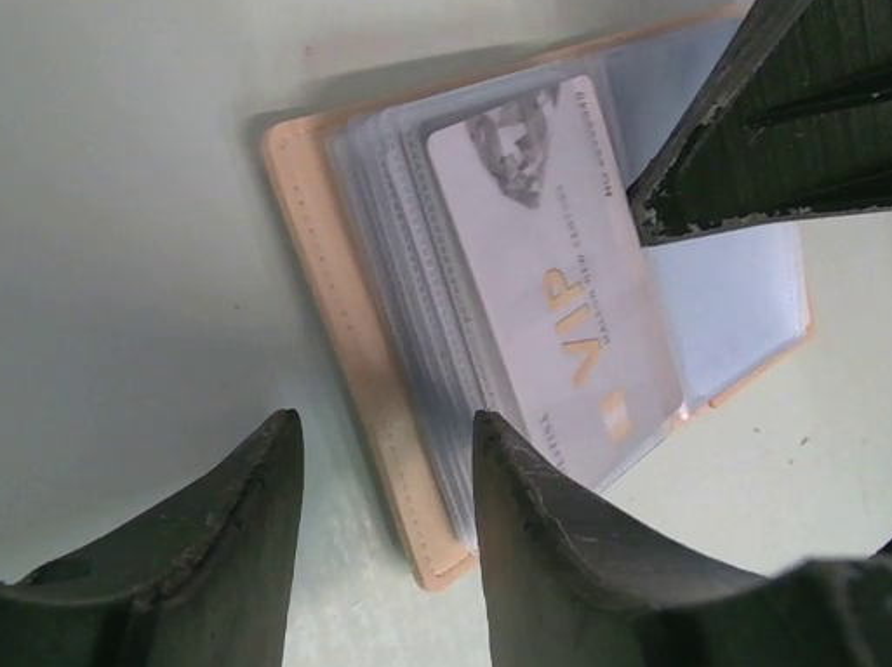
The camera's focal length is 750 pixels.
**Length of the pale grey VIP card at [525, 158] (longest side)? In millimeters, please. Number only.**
87

